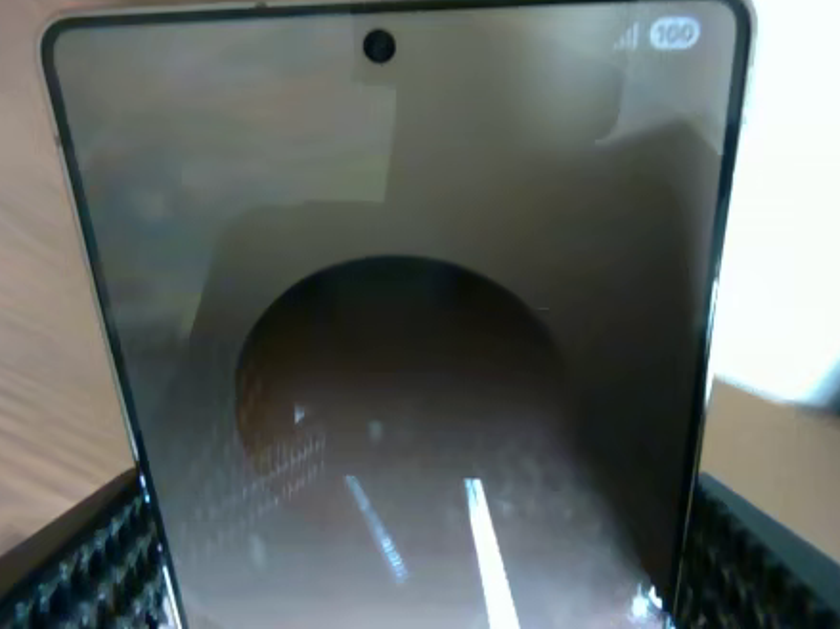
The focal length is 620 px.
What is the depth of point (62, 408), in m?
0.311
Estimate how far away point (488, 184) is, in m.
0.074
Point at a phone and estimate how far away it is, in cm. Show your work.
Pixel: (398, 186)
Opposite edges: (102, 322), (712, 304)
Span in the image = sqrt((712 - 102)^2 + (322 - 304)^2) = 610 px
Real span: about 7.8 cm
Depth = focal length * real span / span in the image = 620 * 7.8 / 610 = 7.9 cm
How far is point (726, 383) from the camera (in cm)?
103.1
